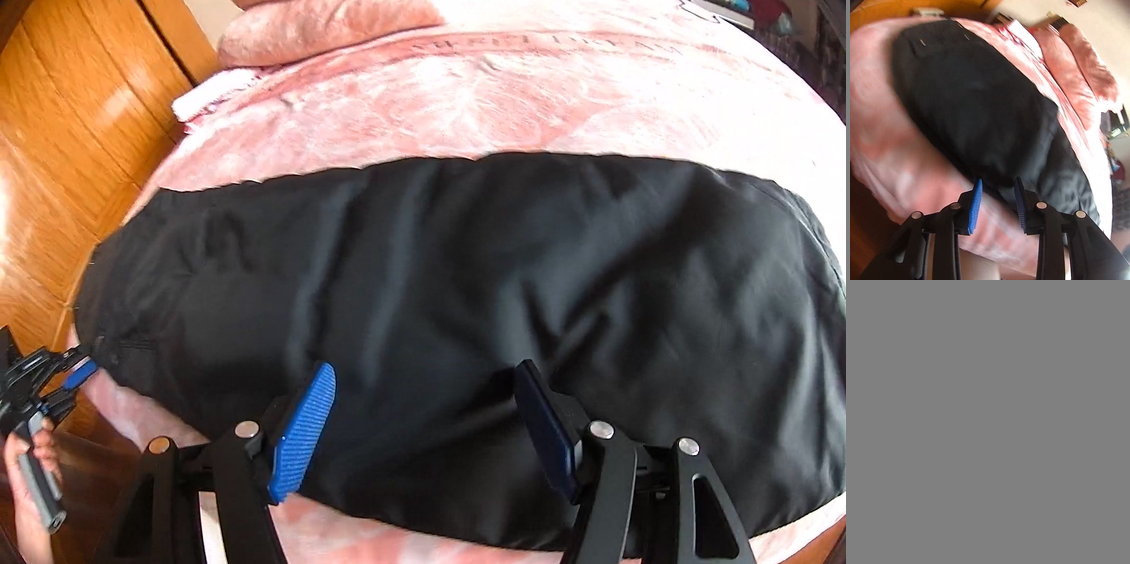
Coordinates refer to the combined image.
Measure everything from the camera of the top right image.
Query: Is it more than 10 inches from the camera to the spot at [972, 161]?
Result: No
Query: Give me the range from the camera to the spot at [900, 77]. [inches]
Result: About 4.8 inches
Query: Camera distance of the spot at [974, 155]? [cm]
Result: About 13.7 centimetres
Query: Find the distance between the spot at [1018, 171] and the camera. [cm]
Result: About 15.0 centimetres
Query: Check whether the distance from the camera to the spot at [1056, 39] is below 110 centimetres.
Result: Yes
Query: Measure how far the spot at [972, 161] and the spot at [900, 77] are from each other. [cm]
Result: About 13.7 centimetres
